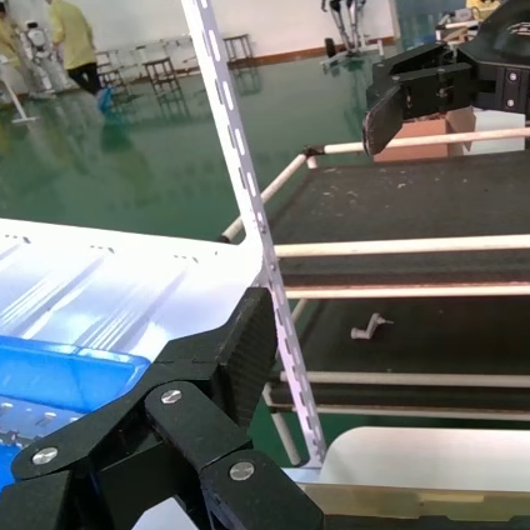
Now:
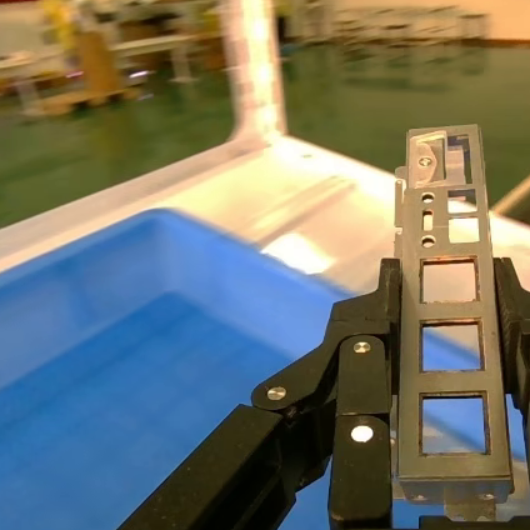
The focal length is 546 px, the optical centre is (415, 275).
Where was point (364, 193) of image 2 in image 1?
[35, 246]
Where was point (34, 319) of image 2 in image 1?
out of view
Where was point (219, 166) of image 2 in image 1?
out of view
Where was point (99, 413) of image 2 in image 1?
out of view
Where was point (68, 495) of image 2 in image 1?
out of view
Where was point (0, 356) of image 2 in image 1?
out of view
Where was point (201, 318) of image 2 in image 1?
out of view
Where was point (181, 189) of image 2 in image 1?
out of view
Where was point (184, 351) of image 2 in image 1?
out of view
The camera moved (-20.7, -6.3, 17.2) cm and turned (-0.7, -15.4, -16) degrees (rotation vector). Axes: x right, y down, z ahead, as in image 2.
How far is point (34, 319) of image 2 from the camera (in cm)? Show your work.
Same point in image 1: out of view, so can't triangulate
Depth ~ 39.3 cm
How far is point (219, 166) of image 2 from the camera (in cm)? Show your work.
Same point in image 1: out of view, so can't triangulate
Depth ~ 65.8 cm
